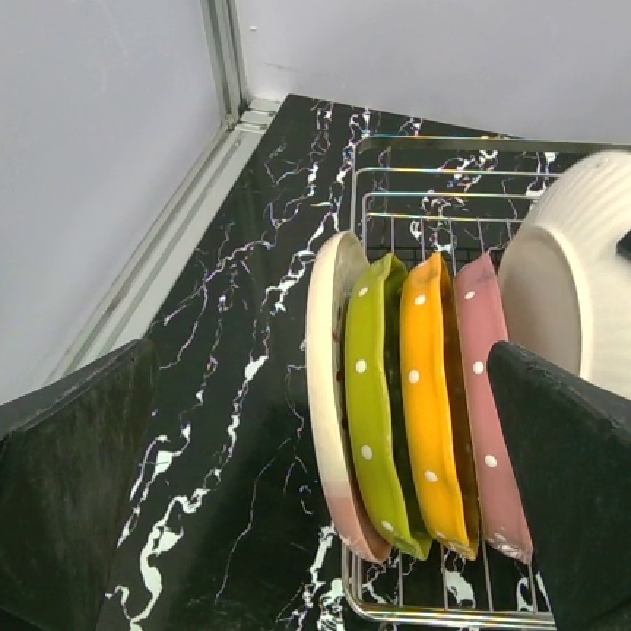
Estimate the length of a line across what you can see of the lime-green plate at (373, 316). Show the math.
Actual size ≈ 16.0 cm
Opposite edges: (369, 266), (395, 547)
Size in the image = √((395 - 369)² + (547 - 266)²) = 282 px
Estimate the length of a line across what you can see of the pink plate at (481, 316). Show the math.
Actual size ≈ 16.6 cm
Opposite edges: (474, 262), (509, 555)
Size in the image = √((509 - 474)² + (555 - 262)²) = 295 px
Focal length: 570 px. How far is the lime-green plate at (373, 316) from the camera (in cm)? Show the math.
Depth = focal length · actual size / size in the image = 570 · 16.0 / 282 = 32.3 cm
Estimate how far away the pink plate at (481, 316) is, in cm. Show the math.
Depth = focal length · actual size / size in the image = 570 · 16.6 / 295 = 32.1 cm
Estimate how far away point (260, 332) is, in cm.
53.5
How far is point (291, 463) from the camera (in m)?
0.459
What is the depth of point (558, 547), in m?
0.106
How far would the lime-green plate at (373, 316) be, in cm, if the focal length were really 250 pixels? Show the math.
Depth = focal length · actual size / size in the image = 250 · 16.0 / 282 = 14.2 cm
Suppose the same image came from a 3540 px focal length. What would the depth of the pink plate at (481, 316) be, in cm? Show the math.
Depth = focal length · actual size / size in the image = 3540 · 16.6 / 295 = 199.2 cm
